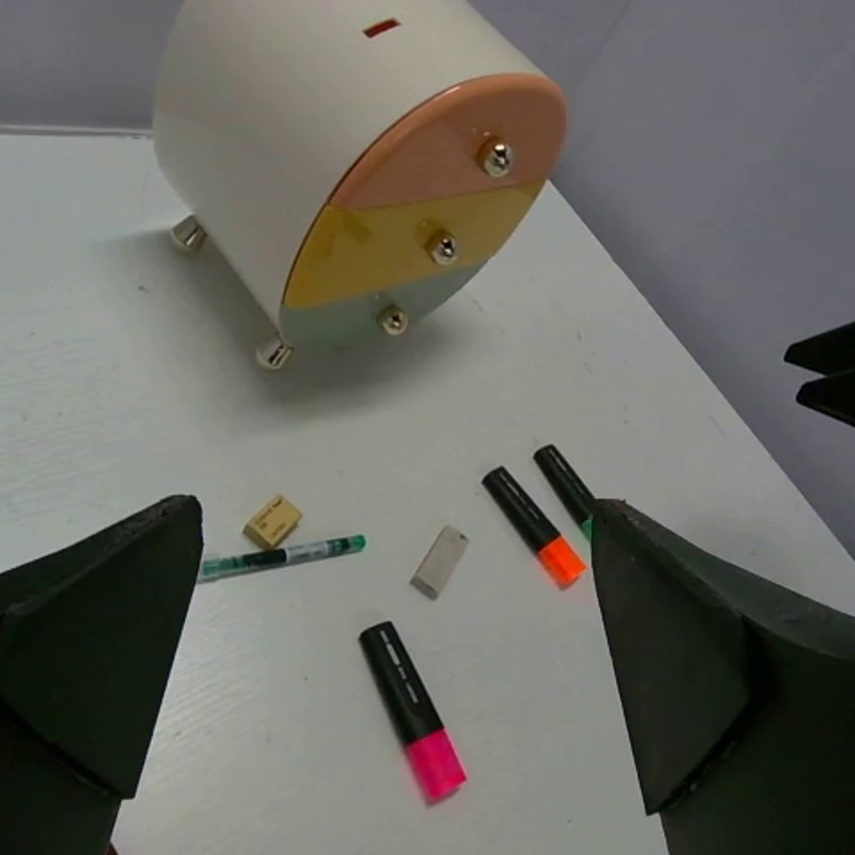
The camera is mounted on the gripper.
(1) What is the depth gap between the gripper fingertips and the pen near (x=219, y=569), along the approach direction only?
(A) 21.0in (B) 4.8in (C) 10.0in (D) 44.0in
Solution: B
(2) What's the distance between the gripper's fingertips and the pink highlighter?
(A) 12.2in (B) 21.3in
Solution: A
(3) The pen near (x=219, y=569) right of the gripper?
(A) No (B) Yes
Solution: A
